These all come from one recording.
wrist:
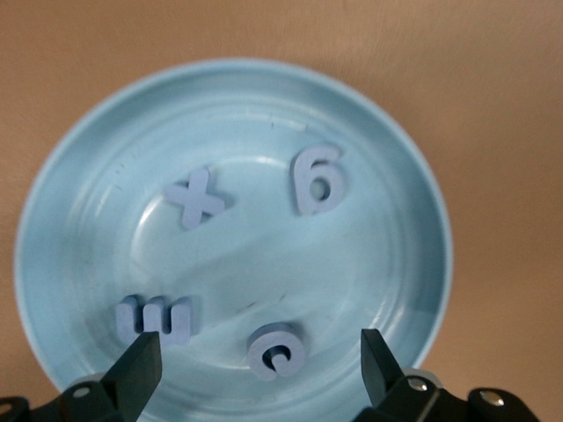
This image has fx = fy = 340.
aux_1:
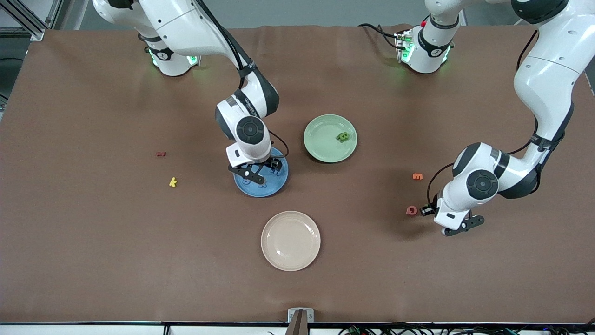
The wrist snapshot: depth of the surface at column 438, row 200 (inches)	6.2
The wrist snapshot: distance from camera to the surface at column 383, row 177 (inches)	6.7
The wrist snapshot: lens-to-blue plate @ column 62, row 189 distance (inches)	5.8
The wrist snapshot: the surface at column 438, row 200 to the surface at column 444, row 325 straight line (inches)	3.7
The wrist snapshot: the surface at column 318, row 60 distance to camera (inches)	6.5
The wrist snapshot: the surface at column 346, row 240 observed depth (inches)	7.1
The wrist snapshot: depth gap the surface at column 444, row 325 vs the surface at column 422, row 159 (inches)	2.1
